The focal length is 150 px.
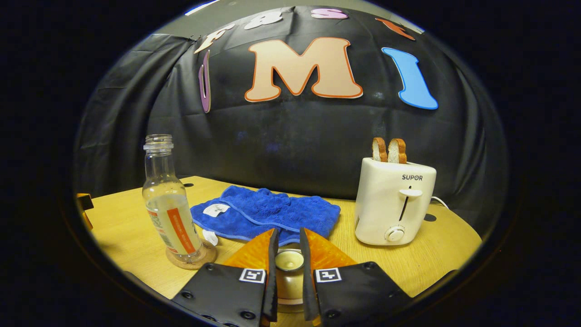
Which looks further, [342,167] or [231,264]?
[342,167]

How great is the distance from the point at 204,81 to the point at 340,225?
0.76 m

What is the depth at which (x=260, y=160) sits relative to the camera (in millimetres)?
515

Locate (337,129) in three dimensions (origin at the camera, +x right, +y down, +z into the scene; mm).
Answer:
(139, -129, 403)

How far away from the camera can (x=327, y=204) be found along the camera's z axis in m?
0.34

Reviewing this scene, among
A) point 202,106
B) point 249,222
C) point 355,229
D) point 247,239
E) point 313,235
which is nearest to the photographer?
point 313,235

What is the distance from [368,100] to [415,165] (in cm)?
29.3

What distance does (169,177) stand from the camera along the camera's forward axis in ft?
0.43

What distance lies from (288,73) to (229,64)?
0.30 meters

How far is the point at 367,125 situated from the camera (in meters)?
0.37

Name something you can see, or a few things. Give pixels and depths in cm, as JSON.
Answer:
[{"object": "lid", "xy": [289, 261], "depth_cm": 9.9}, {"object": "towel", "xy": [268, 213], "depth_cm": 30.3}]

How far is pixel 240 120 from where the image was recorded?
48.4cm

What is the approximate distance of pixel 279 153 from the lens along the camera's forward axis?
0.48 m

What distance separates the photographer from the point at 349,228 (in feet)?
0.95

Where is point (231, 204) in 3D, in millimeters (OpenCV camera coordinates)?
(-165, 117, 370)

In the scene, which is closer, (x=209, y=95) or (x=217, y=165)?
(x=209, y=95)

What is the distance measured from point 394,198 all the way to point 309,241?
16.0 cm

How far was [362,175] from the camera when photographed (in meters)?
0.30
